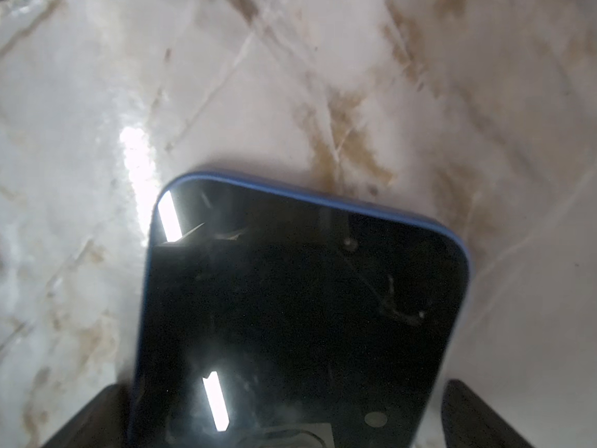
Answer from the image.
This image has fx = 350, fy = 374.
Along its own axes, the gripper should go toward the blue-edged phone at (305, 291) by 0.4 centimeters right and 3.5 centimeters up.
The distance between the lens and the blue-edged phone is 8.0 centimeters.
